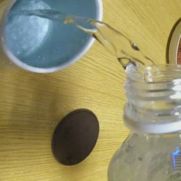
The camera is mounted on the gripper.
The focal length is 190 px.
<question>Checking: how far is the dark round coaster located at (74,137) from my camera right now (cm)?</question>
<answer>Approximately 29.0 centimetres.</answer>
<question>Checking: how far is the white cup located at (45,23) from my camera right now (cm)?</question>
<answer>Approximately 18.3 centimetres.</answer>
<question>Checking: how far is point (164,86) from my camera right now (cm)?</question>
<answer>Approximately 6.5 centimetres.</answer>
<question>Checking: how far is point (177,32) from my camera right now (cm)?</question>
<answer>Approximately 40.5 centimetres.</answer>
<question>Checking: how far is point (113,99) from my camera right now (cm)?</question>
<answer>Approximately 34.6 centimetres.</answer>
